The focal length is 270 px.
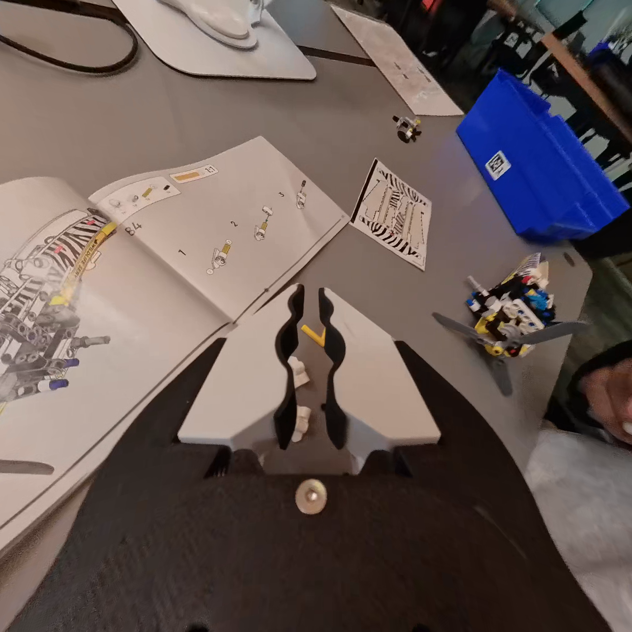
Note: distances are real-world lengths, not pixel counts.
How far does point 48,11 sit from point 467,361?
0.500 m

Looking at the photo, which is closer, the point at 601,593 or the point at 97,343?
the point at 97,343

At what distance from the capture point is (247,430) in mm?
66

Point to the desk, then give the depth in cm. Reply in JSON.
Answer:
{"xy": [205, 113], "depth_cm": 25.8}

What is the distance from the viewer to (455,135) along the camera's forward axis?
1.776 feet

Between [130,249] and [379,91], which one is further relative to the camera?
[379,91]

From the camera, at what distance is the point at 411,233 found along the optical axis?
0.334 m

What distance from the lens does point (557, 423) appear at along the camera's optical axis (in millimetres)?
330

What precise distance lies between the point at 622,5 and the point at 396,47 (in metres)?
6.975

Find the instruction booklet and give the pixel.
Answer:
(164, 260)

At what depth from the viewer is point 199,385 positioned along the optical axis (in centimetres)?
7.8

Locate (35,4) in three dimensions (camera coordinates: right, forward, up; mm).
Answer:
(-235, 222, 262)

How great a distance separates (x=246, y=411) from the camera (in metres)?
0.070

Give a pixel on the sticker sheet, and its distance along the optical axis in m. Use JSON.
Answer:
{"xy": [393, 215], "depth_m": 0.331}

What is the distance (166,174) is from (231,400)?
20.4 cm

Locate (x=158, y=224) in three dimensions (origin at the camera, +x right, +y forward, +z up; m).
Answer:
(-0.106, 0.178, 0.061)

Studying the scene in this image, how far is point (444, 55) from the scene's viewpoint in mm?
2166

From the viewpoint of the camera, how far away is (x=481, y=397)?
0.271 m

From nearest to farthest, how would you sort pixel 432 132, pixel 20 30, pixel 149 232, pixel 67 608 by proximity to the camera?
pixel 67 608, pixel 149 232, pixel 20 30, pixel 432 132

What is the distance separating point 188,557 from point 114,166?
0.819 feet
